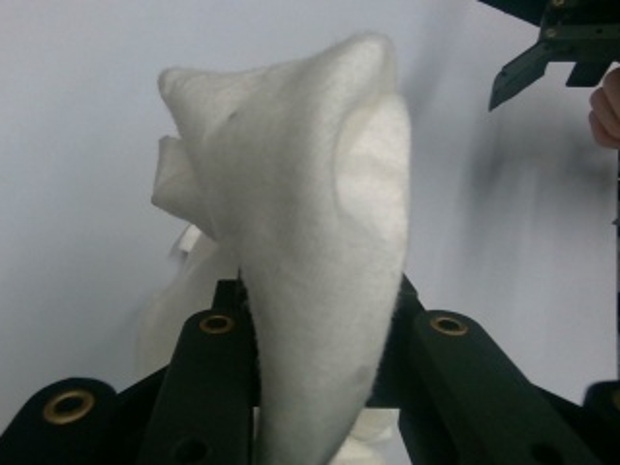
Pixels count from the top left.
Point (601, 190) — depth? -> 14.4 in
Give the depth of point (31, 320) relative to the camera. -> 8.5 in
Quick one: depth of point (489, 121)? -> 14.2 in
